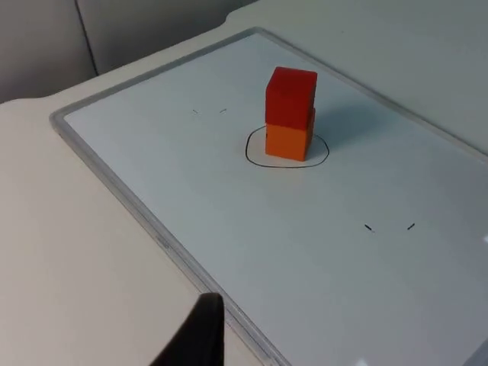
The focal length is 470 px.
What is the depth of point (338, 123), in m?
0.641
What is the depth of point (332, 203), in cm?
53.9
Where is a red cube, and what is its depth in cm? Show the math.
Pixel: (290, 97)
Edge pixels: (285, 125), (294, 69)
Apparent size = √((294 − 285)² + (125 − 69)²) = 57 px
True size ≈ 6.6 cm
Distance from the camera = focal length × true size / apparent size = 470 × 6.6 / 57 = 54.4 cm
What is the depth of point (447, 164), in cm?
58.5
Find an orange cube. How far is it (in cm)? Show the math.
Pixel: (289, 141)
Edge pixels: (286, 158), (292, 69)
Apparent size = √((292 − 286)² + (158 − 69)²) = 89 px
True size ≈ 10.9 cm
Distance from the camera = focal length × true size / apparent size = 470 × 10.9 / 89 = 57.6 cm
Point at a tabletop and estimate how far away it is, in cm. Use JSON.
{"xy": [69, 252], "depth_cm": 50.7}
